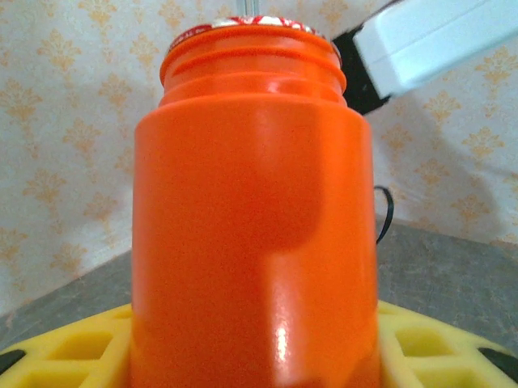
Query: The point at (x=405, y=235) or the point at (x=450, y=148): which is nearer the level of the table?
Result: point at (x=405, y=235)
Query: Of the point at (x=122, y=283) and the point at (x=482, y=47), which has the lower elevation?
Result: point at (x=122, y=283)
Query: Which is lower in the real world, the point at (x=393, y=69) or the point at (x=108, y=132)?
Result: point at (x=108, y=132)
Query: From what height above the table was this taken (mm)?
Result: 301
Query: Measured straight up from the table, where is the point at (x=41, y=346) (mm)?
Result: 254
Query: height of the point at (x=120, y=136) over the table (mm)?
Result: 208
